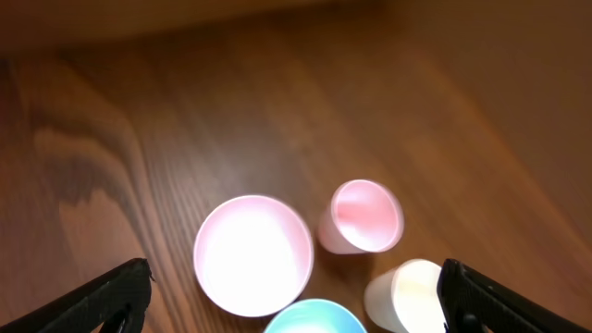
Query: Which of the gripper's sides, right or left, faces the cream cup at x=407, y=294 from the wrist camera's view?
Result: Right
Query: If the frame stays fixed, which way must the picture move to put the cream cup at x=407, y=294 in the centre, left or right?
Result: Left
